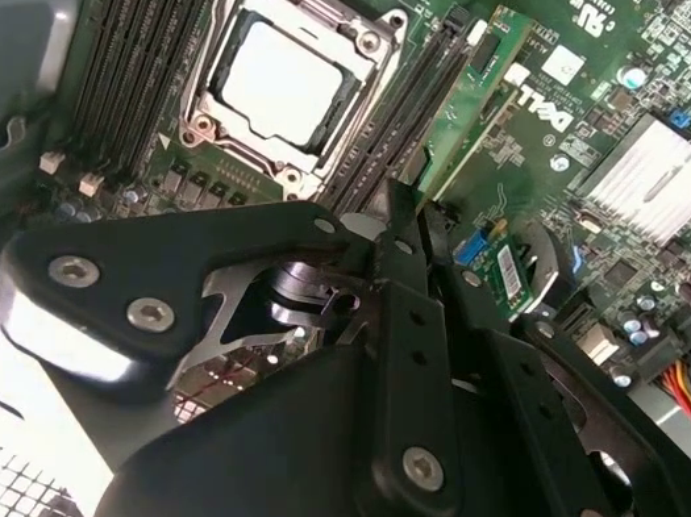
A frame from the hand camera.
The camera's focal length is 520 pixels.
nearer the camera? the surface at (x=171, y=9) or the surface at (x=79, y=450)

the surface at (x=79, y=450)

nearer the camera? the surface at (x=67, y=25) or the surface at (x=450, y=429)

the surface at (x=450, y=429)

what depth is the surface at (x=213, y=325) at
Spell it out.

ten centimetres

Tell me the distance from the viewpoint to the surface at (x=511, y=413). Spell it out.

eight centimetres

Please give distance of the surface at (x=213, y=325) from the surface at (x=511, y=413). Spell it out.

five centimetres

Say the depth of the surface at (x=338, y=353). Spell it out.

nine centimetres

